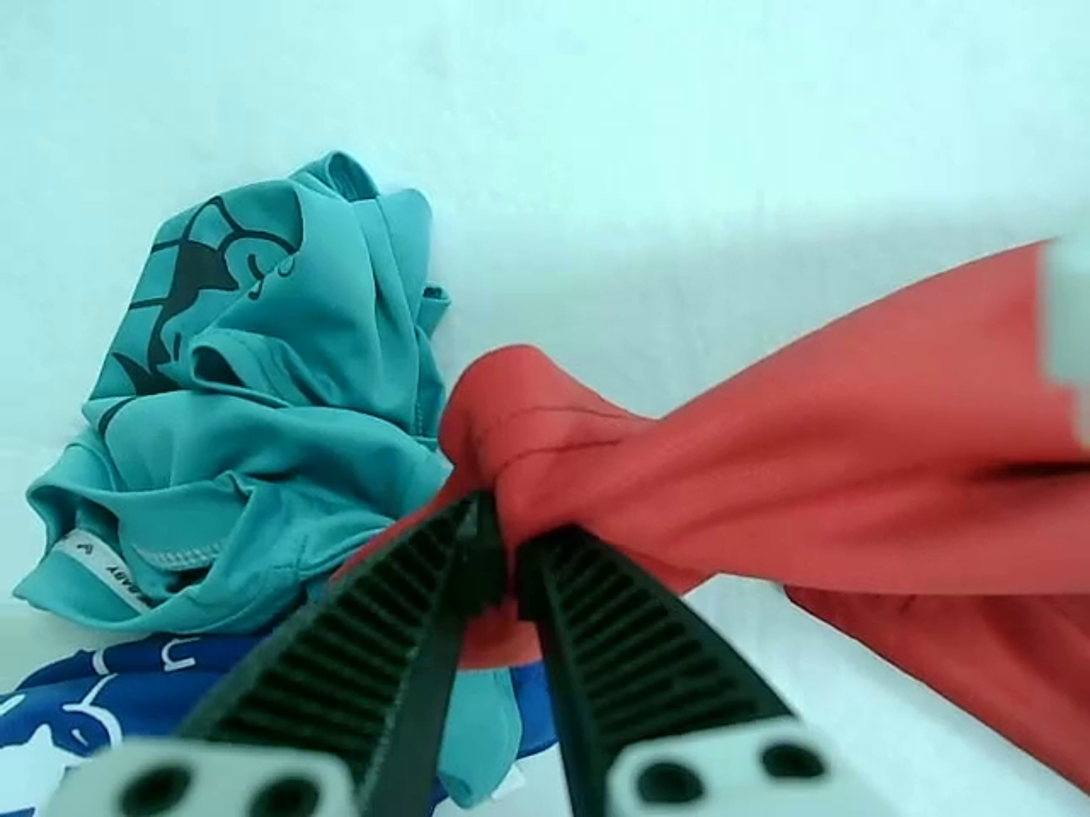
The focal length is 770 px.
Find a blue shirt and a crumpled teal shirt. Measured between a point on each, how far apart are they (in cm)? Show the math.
Blue shirt: at (68, 734), depth ≈ 24.3 cm
Crumpled teal shirt: at (258, 409), depth ≈ 22.9 cm
Difference in the image plane ≈ 12.2 cm
Depth difference = 24.3 − 22.9 = 1.4 cm
Distance = √(difference in the image plane² + depth difference²) = √(12.2² + 1.4²) = 12.3 cm
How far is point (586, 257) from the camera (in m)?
0.270
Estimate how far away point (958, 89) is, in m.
0.242
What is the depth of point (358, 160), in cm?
29.7
